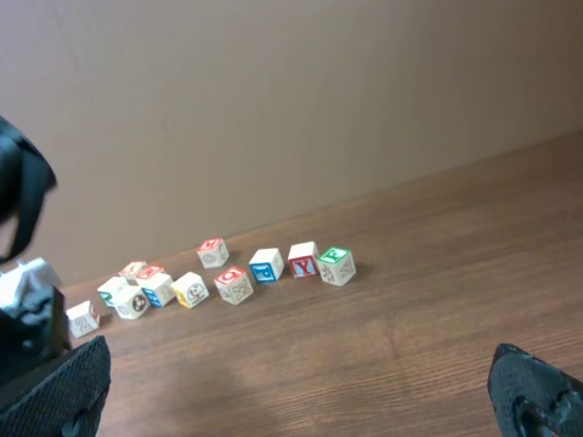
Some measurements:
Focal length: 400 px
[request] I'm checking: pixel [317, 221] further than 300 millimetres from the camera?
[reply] Yes.
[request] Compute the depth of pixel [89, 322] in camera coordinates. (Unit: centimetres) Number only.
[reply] 50.5
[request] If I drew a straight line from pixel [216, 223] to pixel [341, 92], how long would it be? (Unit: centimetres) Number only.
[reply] 27.8
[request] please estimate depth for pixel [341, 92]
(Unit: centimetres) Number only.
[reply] 56.0
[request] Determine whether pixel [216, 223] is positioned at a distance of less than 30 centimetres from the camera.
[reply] No.
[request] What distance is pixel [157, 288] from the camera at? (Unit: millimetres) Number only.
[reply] 503
